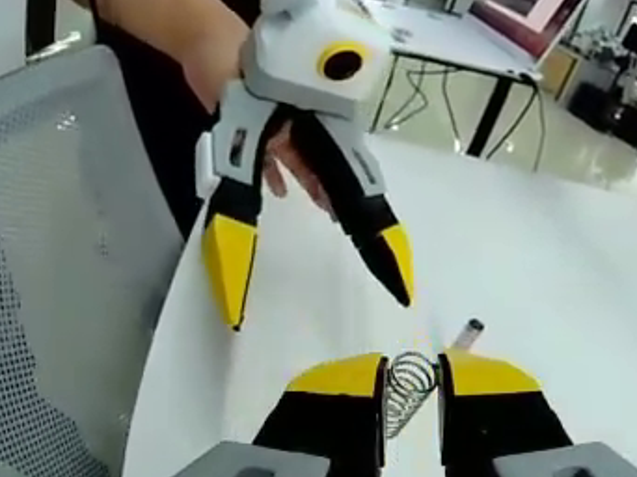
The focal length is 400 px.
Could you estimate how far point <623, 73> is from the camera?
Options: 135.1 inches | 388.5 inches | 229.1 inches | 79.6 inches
135.1 inches
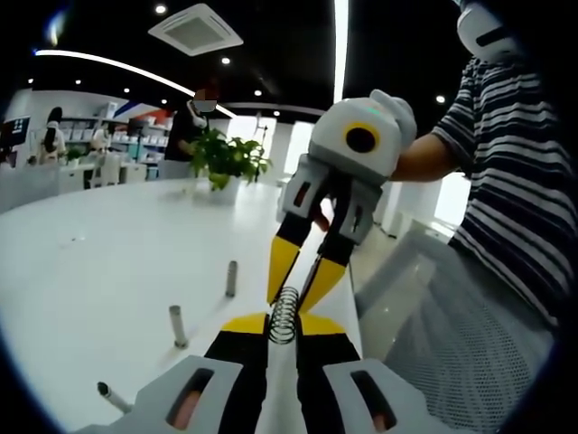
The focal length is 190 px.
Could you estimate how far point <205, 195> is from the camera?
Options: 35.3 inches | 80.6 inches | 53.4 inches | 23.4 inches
35.3 inches
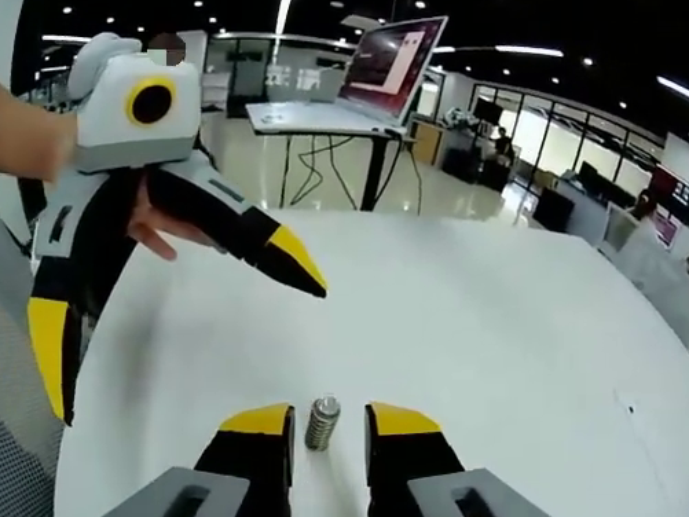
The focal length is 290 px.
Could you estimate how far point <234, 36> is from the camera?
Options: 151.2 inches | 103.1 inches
151.2 inches
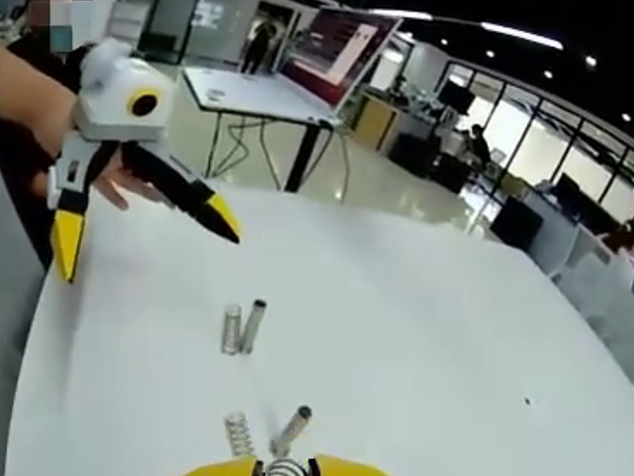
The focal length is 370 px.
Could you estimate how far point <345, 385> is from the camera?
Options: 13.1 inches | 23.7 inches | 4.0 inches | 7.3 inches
13.1 inches
